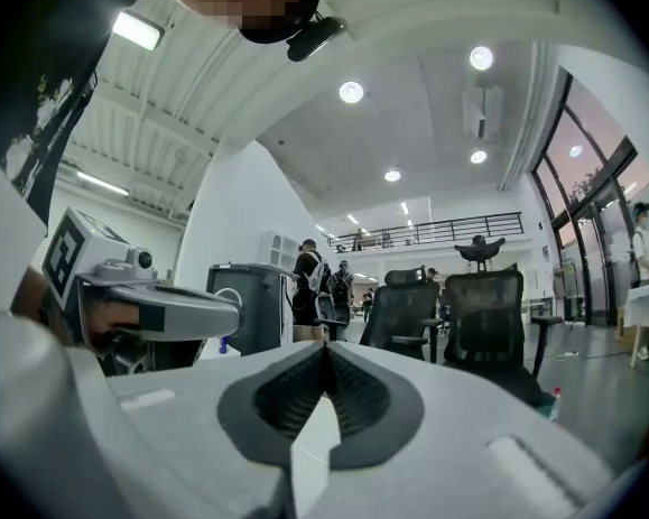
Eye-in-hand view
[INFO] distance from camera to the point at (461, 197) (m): 5.13
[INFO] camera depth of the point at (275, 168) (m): 3.19
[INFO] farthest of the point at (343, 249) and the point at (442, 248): point at (343, 249)
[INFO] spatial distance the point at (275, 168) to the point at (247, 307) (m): 3.06
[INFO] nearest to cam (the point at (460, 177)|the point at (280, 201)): point at (280, 201)
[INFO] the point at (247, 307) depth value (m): 1.17
